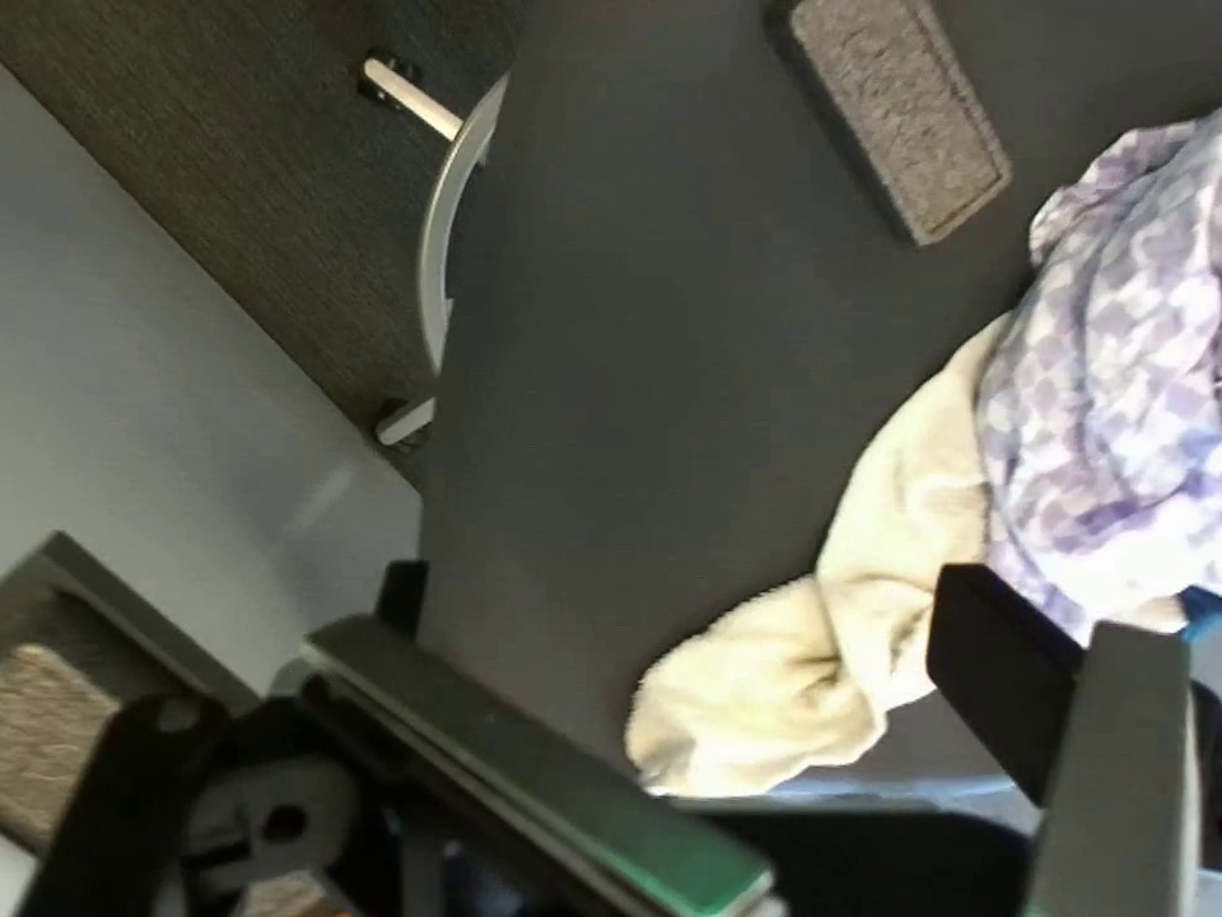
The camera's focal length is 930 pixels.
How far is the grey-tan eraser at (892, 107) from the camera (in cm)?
39.5
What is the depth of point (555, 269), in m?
0.44
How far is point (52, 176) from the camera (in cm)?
92.5
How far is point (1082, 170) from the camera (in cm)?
46.3
